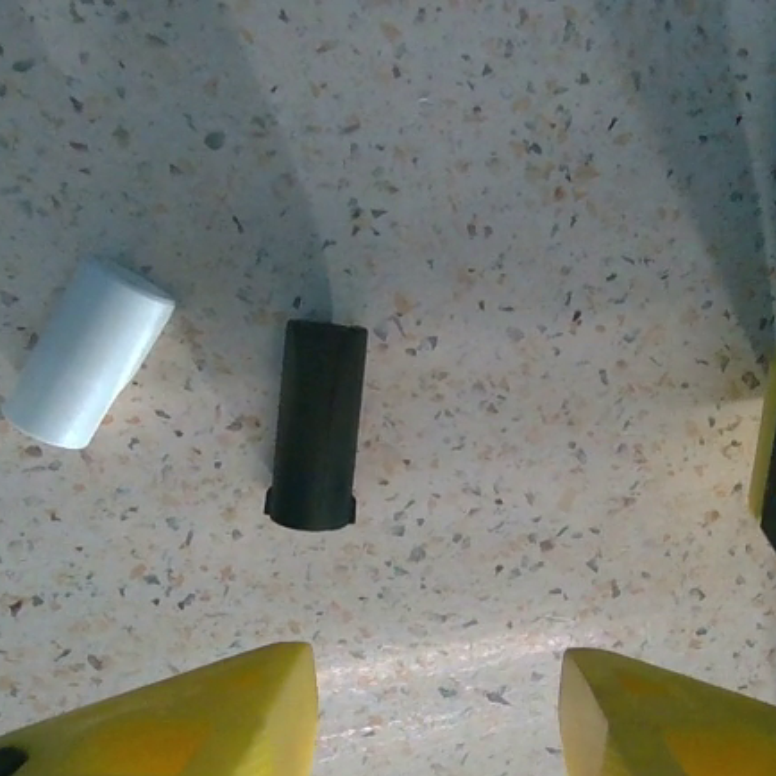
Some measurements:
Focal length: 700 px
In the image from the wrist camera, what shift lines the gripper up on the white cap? Move the gripper 53 mm to the left and 38 mm up.
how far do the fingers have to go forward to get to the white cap Still 41 mm.
